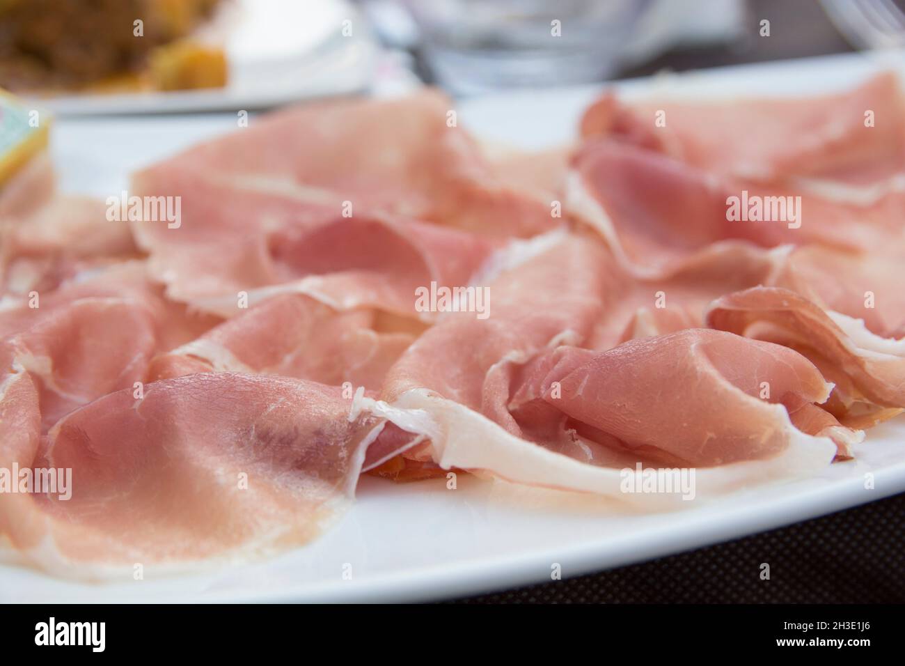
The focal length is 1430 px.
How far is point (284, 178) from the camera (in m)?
0.45
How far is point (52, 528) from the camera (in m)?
0.30
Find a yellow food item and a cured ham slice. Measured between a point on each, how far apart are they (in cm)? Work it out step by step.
Yellow food item: pixel (187, 66), depth: about 57.0 cm
Cured ham slice: pixel (636, 373), depth: about 32.6 cm
Difference across the image: about 18.7 cm
Depth difference = 57.0 - 32.6 = 24.4 cm
Straight-line distance = sqrt(difference across the image^2 + depth difference^2) = sqrt(18.7^2 + 24.4^2) = 30.7 cm
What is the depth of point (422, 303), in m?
0.38
